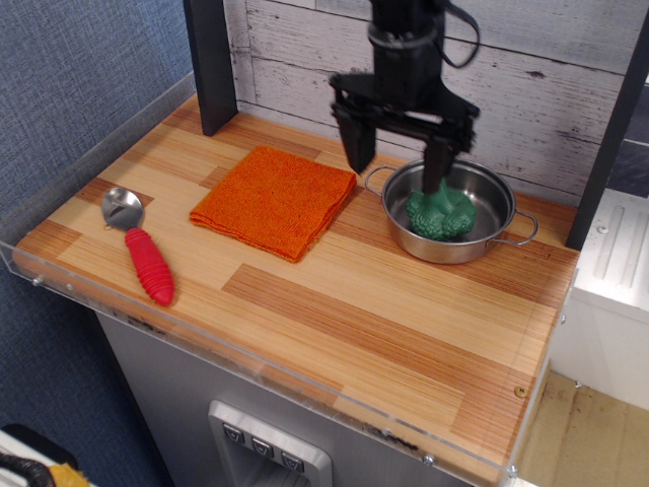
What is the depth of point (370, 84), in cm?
40.4
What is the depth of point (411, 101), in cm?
38.0
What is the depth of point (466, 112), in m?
0.376
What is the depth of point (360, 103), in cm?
41.7
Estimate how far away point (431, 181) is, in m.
0.413
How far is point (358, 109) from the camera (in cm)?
41.7
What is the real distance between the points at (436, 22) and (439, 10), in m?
0.025
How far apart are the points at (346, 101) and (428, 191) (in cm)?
8.2
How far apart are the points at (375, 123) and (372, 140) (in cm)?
3.2
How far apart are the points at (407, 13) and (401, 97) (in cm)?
5.5
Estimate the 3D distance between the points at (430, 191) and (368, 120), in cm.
6.4
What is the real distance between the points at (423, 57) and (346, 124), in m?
0.073
